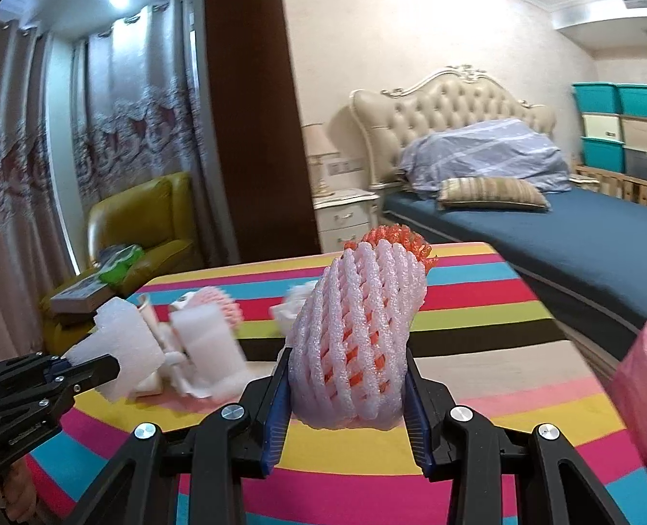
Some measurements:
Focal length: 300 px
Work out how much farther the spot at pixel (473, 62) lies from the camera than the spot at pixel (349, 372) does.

Measured from the camera, the spot at pixel (473, 62) sits behind the spot at pixel (349, 372) by 1833 mm.

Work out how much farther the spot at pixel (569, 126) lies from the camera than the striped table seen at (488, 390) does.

Measured from the camera, the spot at pixel (569, 126) sits behind the striped table seen at (488, 390) by 1934 mm.

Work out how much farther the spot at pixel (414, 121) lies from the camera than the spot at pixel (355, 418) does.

Measured from the camera, the spot at pixel (414, 121) sits behind the spot at pixel (355, 418) by 1851 mm.

